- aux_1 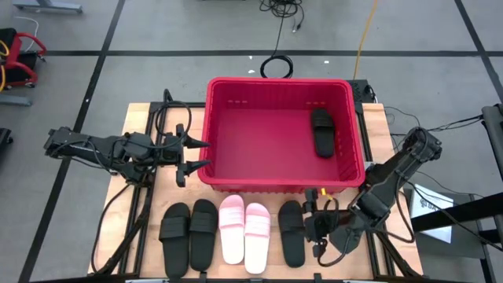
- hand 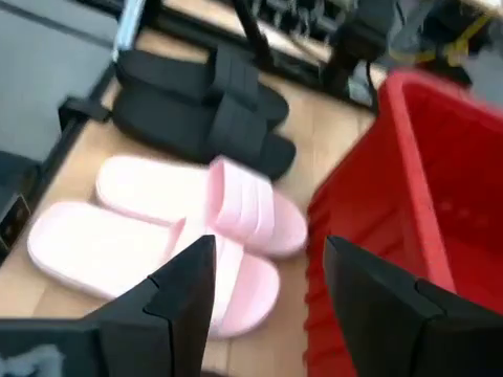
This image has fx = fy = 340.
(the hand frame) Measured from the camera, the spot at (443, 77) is 212.6 cm away.
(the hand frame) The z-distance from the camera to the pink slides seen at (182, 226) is 35.7 cm.
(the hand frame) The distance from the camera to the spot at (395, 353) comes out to 6.8 cm.
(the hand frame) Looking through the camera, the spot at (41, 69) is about 148.3 cm away.
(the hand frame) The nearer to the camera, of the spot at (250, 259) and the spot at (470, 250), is the spot at (250, 259).
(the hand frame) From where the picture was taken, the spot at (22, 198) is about 30.7 cm away.
